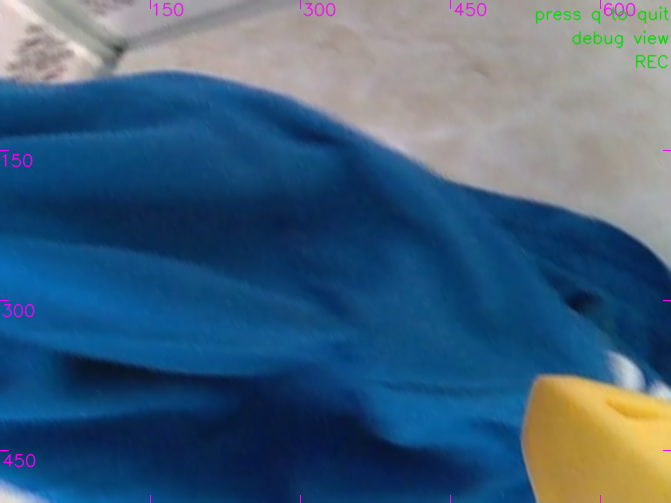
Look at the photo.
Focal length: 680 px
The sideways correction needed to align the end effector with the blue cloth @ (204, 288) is 0.8 cm left.
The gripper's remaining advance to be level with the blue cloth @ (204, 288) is 4.9 cm.
